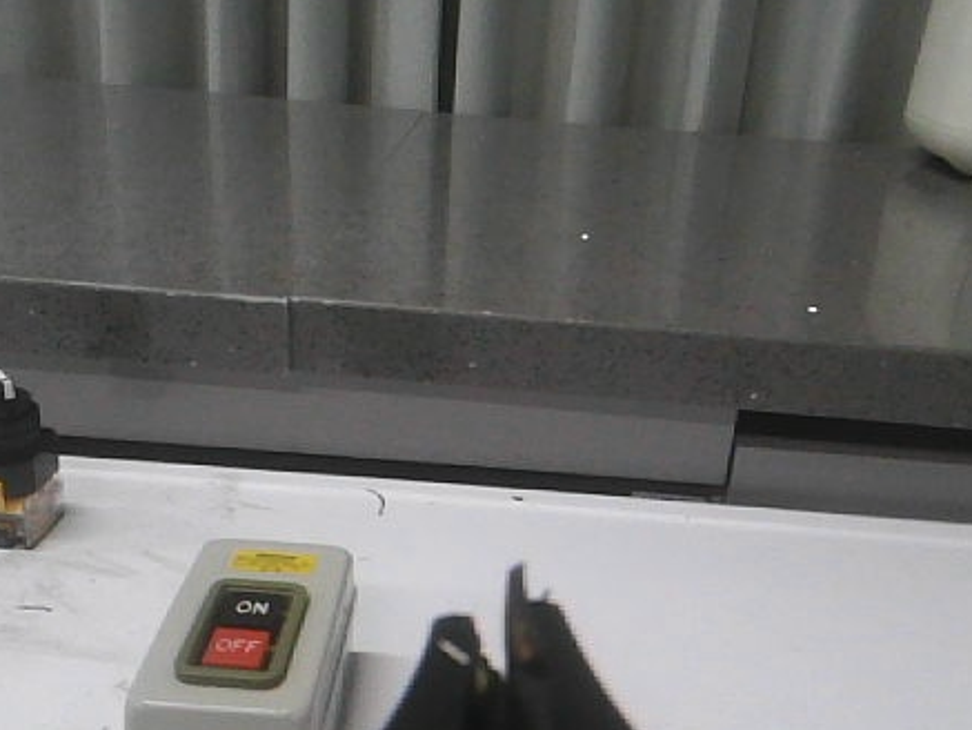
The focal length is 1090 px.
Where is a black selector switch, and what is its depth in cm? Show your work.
Position in the image: (5, 464)
Edges: (12, 379), (12, 546)
Span in pixels = 546 - 379 = 167 px
True span ≈ 7.3 cm
Distance from the camera = focal length × true span / span in pixels = 1090 × 7.3 / 167 = 47.6 cm
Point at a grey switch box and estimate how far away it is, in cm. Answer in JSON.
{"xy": [239, 684], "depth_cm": 32.5}
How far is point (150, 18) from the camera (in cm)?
109.3
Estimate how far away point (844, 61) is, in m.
1.073
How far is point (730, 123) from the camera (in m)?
1.103
